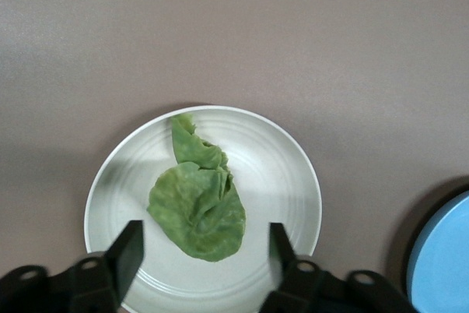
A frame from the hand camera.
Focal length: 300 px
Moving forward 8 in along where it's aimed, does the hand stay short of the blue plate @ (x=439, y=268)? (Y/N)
N.

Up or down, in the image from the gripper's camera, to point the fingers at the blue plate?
Down.

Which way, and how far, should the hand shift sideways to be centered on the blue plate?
Right: 9.4 in.

